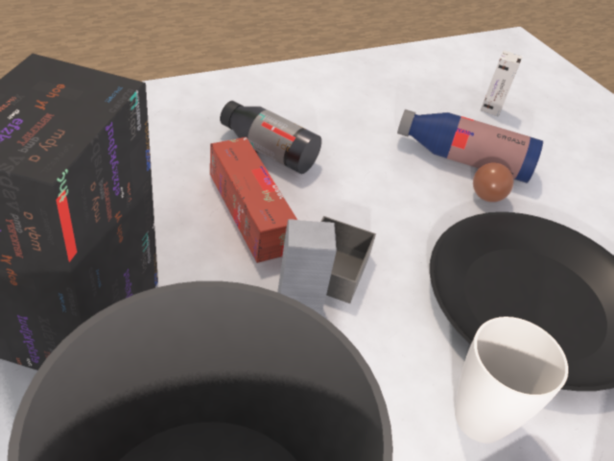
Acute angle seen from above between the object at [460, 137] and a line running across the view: 20 degrees
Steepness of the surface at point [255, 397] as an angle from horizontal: 87 degrees
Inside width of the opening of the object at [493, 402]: 6.2 cm
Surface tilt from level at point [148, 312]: 90 degrees
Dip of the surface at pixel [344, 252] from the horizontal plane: 1 degree
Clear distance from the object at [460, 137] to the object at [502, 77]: 9.1 cm
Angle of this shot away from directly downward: 46 degrees
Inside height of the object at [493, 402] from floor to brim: 8.0 cm
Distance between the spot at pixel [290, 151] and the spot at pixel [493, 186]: 21.8 cm
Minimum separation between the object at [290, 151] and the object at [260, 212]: 1.9 cm
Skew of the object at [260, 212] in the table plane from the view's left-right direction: 65 degrees
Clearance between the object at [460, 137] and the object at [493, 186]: 0.9 cm
